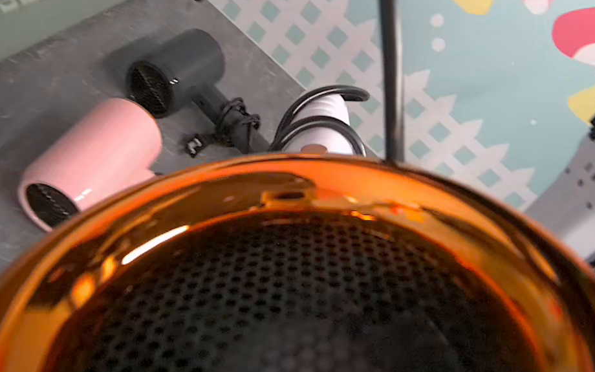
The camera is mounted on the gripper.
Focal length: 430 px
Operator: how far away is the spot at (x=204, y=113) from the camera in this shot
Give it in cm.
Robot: 56.5 cm
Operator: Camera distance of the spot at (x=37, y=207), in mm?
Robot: 373 mm
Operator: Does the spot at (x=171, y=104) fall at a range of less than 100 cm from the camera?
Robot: yes
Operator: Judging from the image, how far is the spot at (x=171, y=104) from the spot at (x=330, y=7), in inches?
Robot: 13.9 in
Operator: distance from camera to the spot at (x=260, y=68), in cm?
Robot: 70.3 cm
